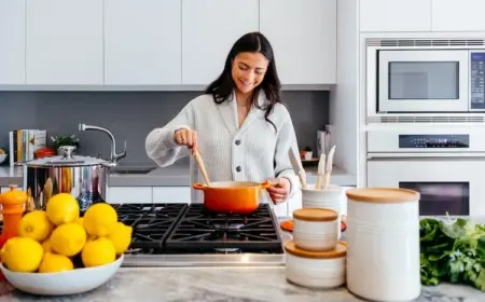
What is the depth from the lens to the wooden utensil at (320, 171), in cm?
114.7
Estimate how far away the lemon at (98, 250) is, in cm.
78.6
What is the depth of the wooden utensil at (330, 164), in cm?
114.5
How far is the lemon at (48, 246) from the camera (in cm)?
79.7
